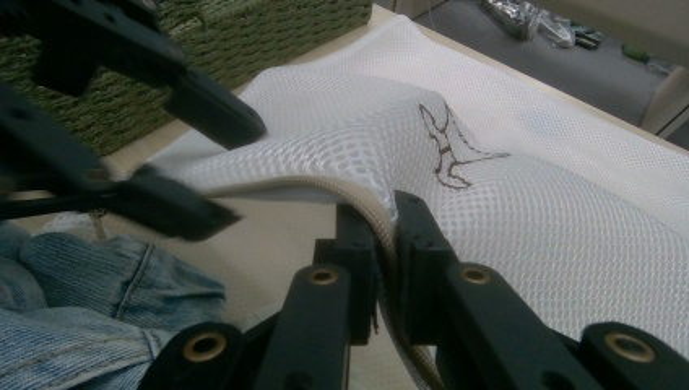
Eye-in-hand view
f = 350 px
the surface at x=169, y=267 / the surface at x=437, y=340 distance: 17.9 cm.
the surface at x=109, y=88 / the surface at x=424, y=316 distance: 26.9 cm.
the surface at x=317, y=39 / the surface at x=169, y=260 distance: 28.2 cm.
the surface at x=109, y=88 range from camera: 24.6 cm.
sensor-to-surface at x=169, y=267 distance: 20.6 cm.
measured depth of the surface at x=317, y=39: 38.3 cm.
sensor-to-surface at x=169, y=260 distance: 20.8 cm.
